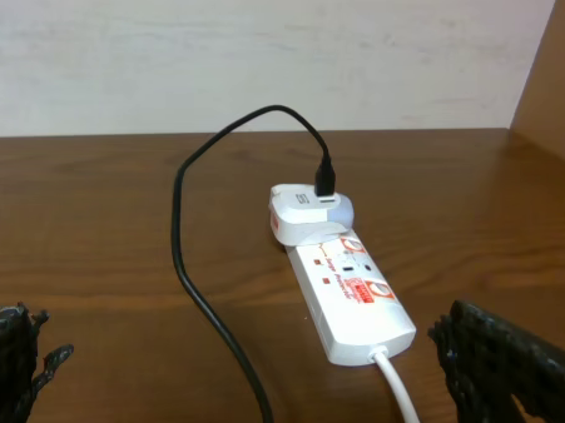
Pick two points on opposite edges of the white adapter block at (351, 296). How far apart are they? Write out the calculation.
True size ≈ 6.0 cm
Endpoints: (311, 312), (386, 283)
Size in pixels = √((386 - 311)² + (312 - 283)²) = 80 px
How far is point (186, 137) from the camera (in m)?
0.596
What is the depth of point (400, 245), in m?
0.389
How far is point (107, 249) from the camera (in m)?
0.373
